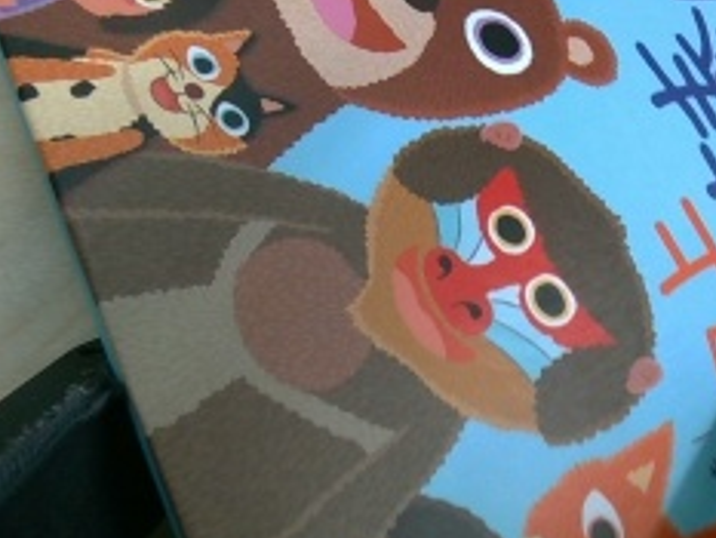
What's the range from the camera to the point at [7, 293]?
About 0.108m.
Camera distance of the point at [26, 213]?
About 0.113m.
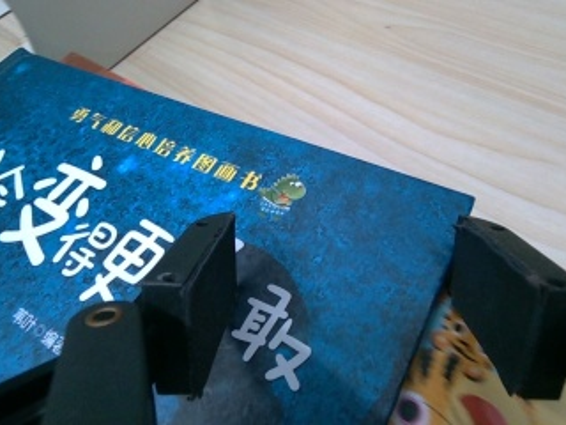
What's the range from the camera to the point at [365, 273]?
About 0.091m.
Camera distance of the point at [443, 179]?
About 0.157m.
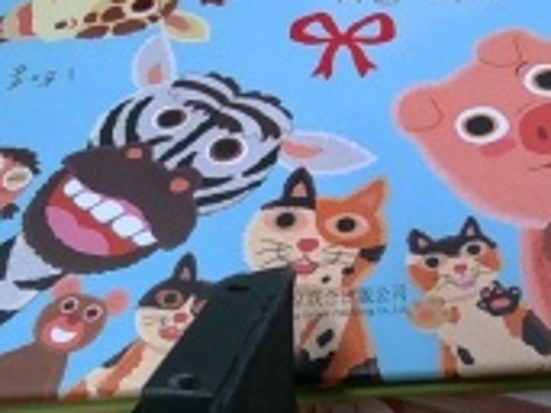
What's the range from the camera to the point at [301, 253]?
About 0.108m.
Camera distance of the point at [98, 172]?
About 0.134m.
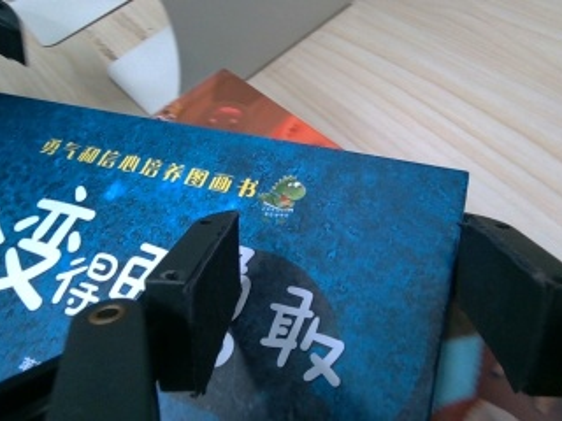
What's the range from the camera to the point at [547, 225]?
About 0.137m.
Camera distance of the point at [350, 132]?
About 0.181m.
